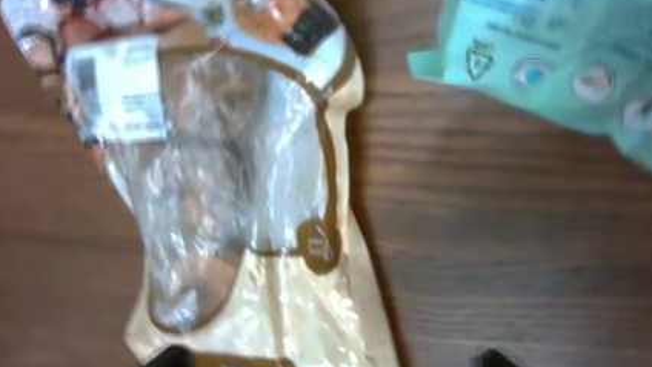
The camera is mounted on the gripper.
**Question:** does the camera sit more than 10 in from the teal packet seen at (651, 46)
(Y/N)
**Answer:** N

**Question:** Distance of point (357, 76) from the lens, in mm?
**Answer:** 182 mm

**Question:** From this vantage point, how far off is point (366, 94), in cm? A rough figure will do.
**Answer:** 19 cm

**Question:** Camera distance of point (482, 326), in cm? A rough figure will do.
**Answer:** 20 cm

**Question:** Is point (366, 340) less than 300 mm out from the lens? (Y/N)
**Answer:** Y

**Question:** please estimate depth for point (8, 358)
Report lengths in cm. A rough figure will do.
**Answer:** 36 cm

